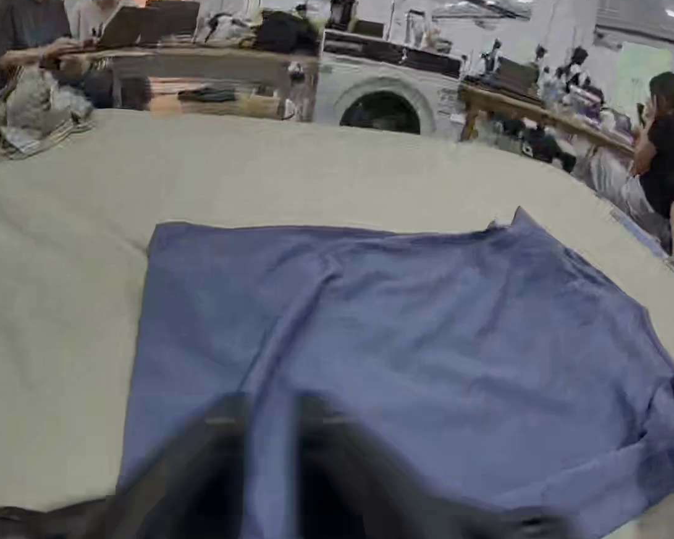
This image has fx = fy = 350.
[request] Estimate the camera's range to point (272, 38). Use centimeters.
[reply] 112.2
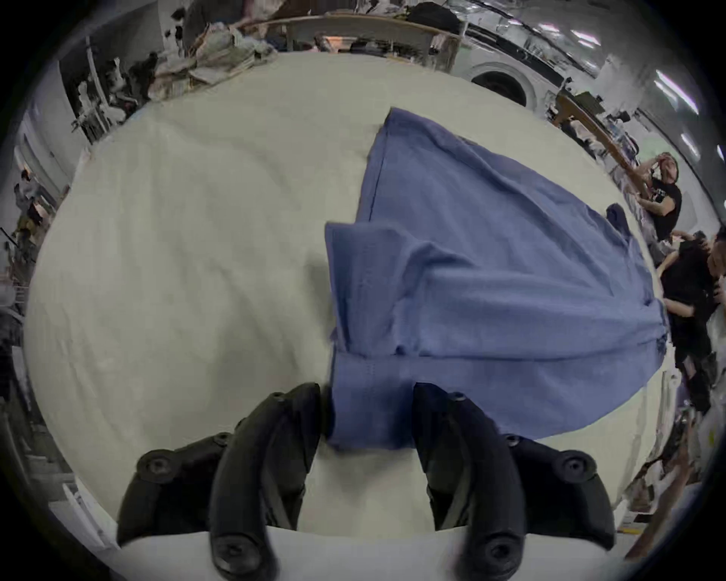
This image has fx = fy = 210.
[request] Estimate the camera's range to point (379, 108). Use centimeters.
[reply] 19.5
